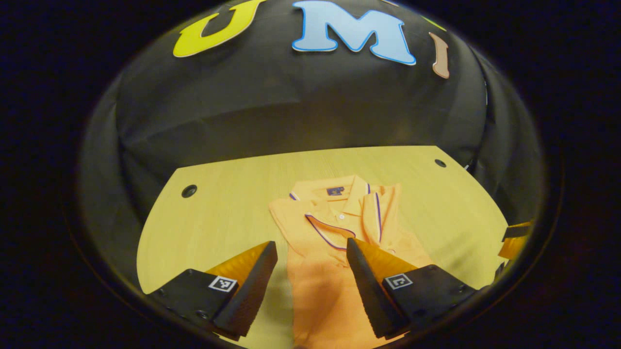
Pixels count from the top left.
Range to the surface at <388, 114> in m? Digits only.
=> 0.451
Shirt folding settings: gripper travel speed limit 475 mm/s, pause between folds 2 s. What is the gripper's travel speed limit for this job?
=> The gripper's travel speed limit is 475 mm/s.
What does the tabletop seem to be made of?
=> Pale wood or wood laminate
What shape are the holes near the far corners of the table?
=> Round
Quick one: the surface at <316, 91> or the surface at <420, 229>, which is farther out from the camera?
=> surface at <316, 91>
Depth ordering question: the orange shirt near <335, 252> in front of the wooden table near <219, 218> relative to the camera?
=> yep
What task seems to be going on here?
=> A gripper seems to be folding an orange collared shirt on a table.
